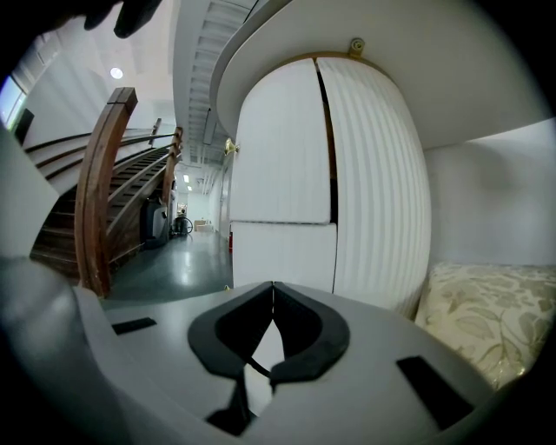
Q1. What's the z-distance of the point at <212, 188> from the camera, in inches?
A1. ~151.0 inches

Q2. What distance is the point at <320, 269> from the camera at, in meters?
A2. ~0.104 meters

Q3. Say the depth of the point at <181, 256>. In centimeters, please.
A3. ~143.4 centimeters

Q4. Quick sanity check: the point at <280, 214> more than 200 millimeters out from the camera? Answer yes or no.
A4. No

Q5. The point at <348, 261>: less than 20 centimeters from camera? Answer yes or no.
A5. Yes

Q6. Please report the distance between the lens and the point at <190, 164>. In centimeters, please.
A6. ~382.1 centimeters

